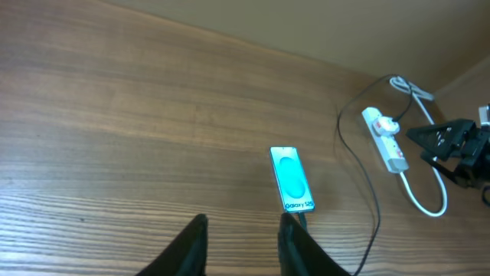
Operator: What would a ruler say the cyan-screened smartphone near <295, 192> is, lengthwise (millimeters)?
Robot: 142 mm
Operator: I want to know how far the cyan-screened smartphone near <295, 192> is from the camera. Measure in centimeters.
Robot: 50.3 cm
